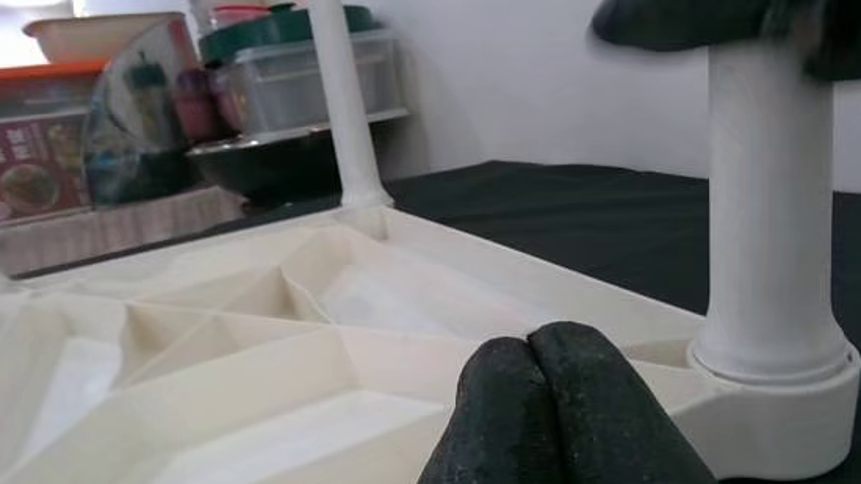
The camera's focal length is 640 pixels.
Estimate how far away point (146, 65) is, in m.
1.279
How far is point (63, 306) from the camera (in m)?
0.442
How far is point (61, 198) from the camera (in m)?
1.232
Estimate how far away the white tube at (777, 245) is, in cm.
20.9
